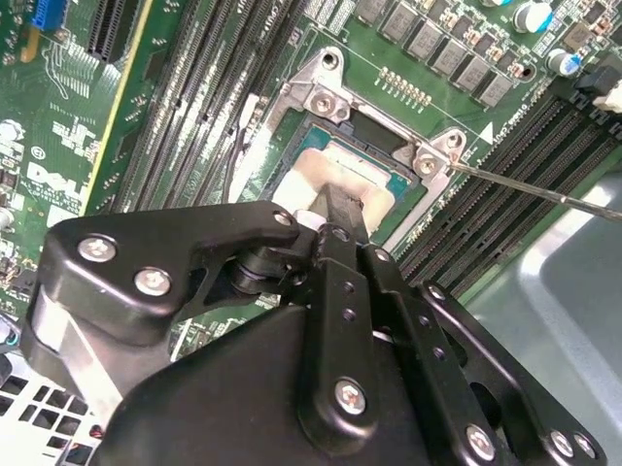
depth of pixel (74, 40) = 5 in
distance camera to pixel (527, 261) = 7 in
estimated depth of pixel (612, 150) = 6 in
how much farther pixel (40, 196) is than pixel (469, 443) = 4 in
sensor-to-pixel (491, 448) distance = 3 in
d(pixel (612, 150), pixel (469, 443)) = 5 in
